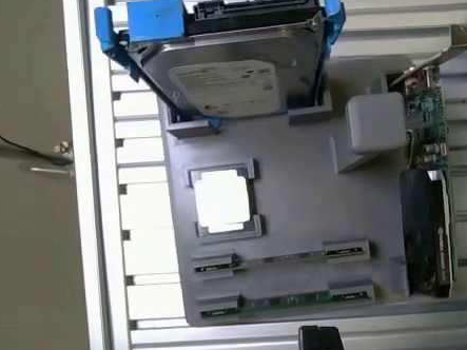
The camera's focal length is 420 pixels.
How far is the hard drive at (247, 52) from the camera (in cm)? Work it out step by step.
True size ≈ 11.0 cm
Edge pixels: (124, 65), (332, 44)
Size in the image = √((332 − 124)² + (65 − 44)²) = 209 px
Depth = focal length × true size / size in the image = 420 × 11.0 / 209 = 22.1 cm
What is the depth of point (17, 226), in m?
1.256
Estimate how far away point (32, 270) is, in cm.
126.2
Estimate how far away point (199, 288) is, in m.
0.355
